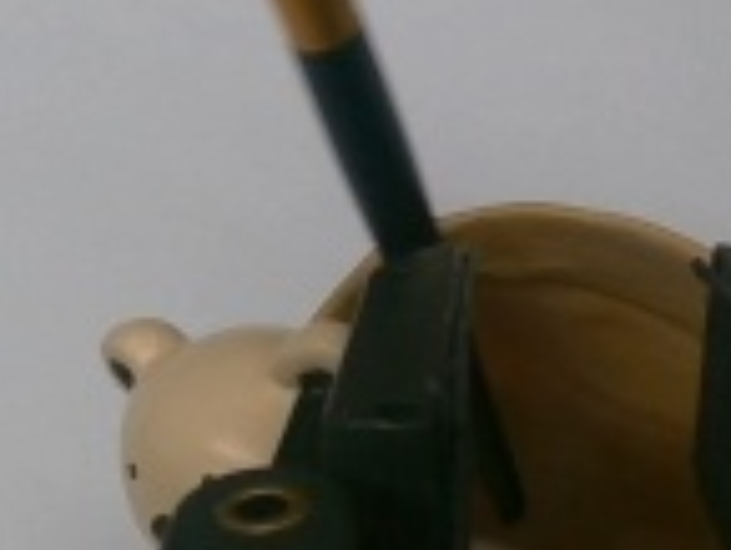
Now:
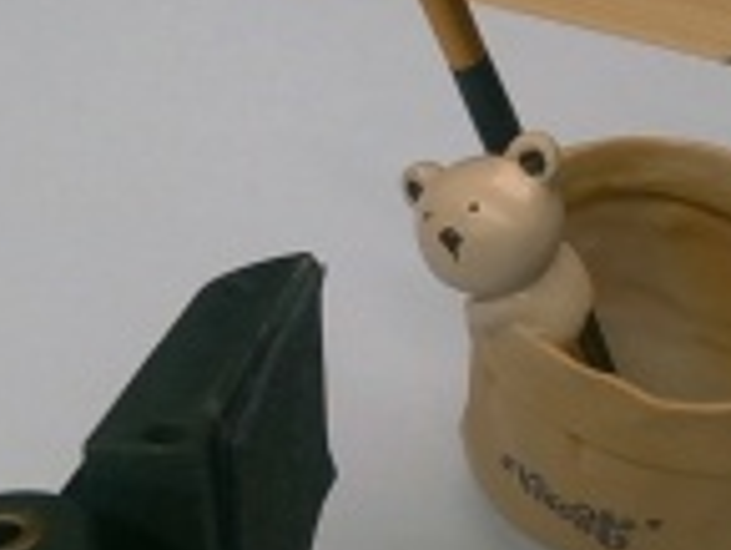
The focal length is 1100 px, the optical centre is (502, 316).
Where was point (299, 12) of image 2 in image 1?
out of view
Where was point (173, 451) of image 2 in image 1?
on the gripper
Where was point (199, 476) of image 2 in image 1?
on the gripper
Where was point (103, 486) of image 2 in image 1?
on the gripper
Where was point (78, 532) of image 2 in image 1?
on the gripper
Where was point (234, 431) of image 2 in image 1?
on the gripper
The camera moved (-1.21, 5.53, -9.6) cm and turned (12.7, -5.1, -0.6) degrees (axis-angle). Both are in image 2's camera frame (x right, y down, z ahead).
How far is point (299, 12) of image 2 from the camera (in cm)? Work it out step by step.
In image 1: out of view, so can't triangulate
Depth by eye ≈ 42.0 cm
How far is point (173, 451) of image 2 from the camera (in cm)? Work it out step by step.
In image 1: it moves with the camera, so can't triangulate
Depth by eye ≈ 7.2 cm
